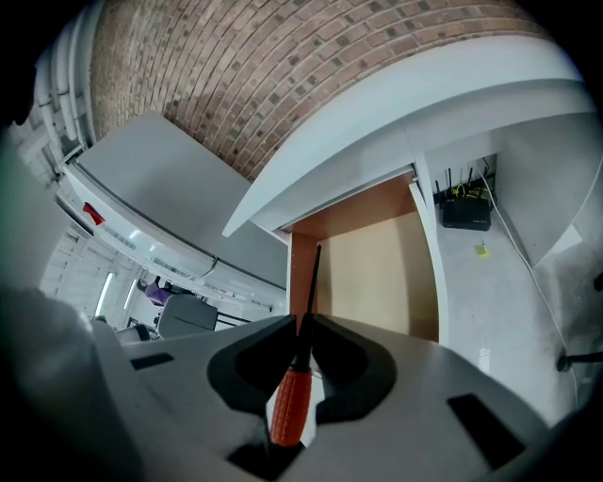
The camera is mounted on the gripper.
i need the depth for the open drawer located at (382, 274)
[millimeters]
275 millimetres
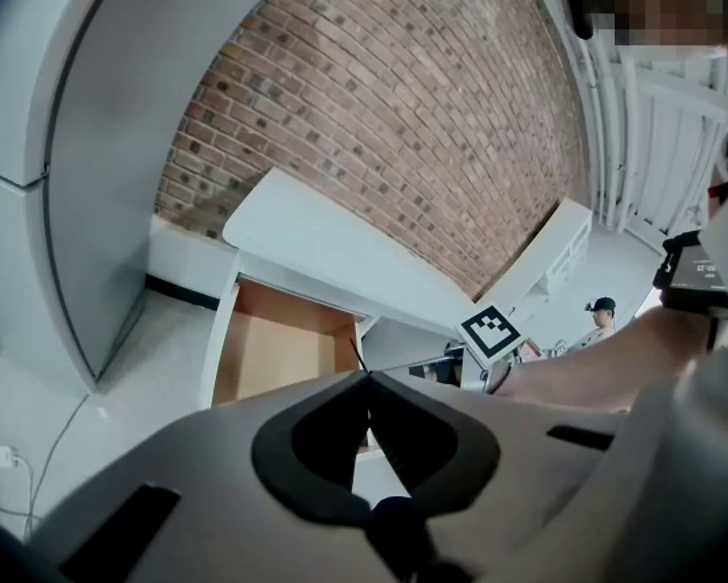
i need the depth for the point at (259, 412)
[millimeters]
66 millimetres
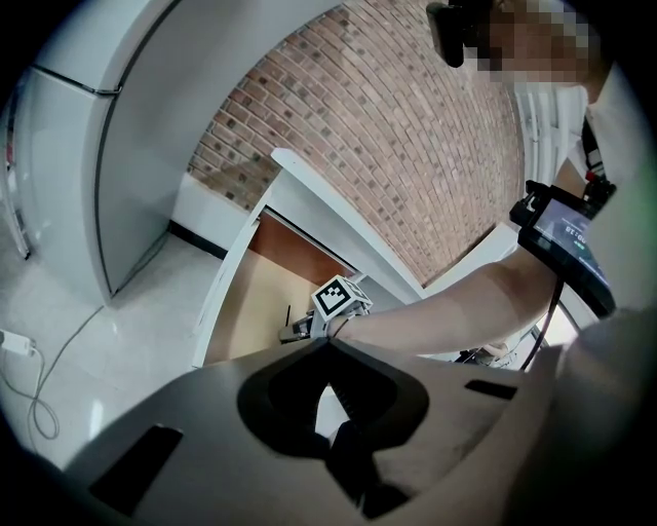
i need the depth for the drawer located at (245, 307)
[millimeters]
299 millimetres
